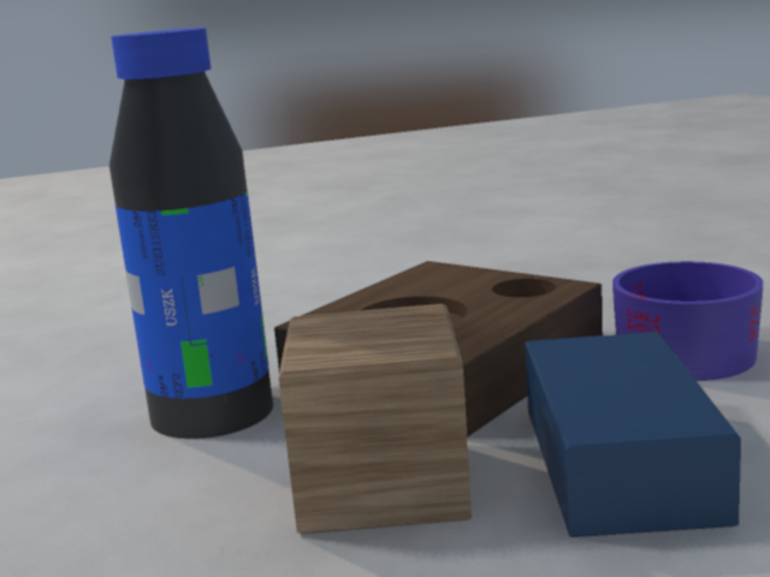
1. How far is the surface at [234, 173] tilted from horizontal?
90°
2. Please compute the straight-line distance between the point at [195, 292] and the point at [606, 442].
14 centimetres
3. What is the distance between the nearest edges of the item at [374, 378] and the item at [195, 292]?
3 centimetres
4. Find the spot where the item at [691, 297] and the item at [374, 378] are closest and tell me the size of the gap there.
8 centimetres
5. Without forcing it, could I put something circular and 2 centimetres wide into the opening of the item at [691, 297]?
yep
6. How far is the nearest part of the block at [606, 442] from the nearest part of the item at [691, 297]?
2 centimetres
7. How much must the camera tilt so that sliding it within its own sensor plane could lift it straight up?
17°
